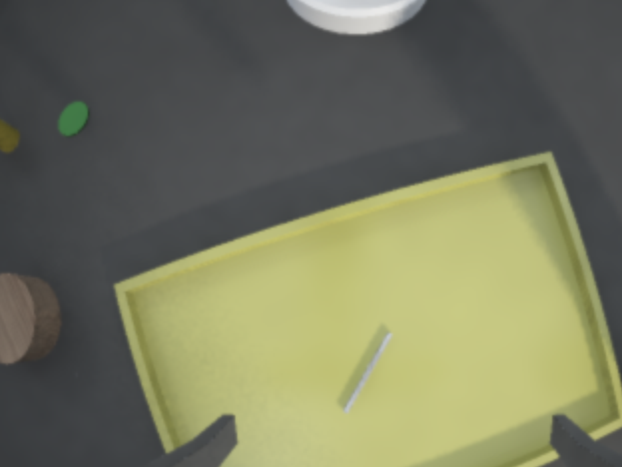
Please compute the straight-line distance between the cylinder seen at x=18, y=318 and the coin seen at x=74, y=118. 5 inches
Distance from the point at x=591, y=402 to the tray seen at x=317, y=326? 6 inches
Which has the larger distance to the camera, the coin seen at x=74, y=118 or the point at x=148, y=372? The coin seen at x=74, y=118
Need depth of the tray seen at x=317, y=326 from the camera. 9 inches
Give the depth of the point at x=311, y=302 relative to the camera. 9 inches
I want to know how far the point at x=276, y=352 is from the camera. 8 inches
